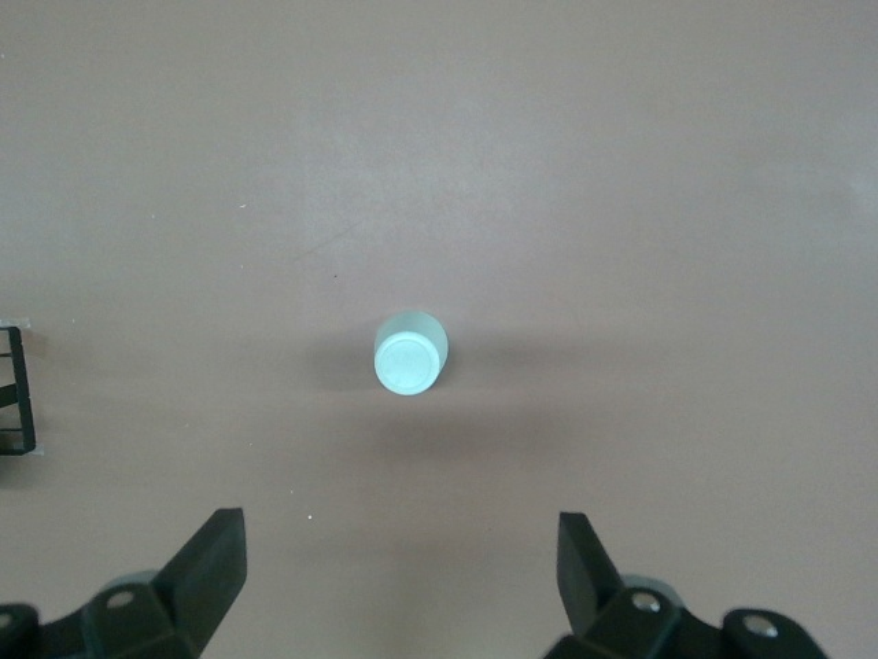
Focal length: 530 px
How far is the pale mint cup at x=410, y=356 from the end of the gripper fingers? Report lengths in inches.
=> 11.5
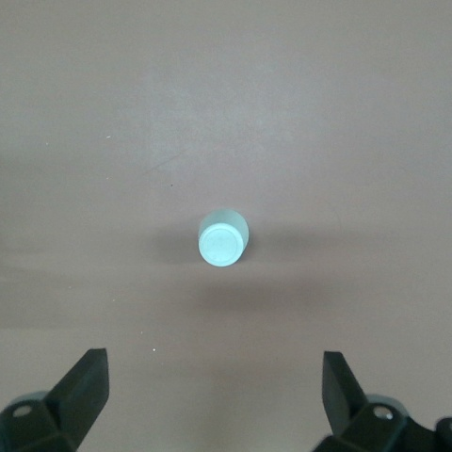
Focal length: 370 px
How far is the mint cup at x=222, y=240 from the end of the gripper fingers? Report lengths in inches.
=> 11.6
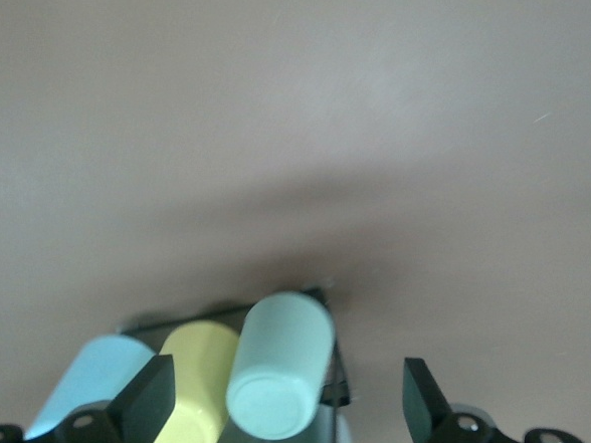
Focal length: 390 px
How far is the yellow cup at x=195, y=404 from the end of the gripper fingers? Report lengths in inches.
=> 5.5
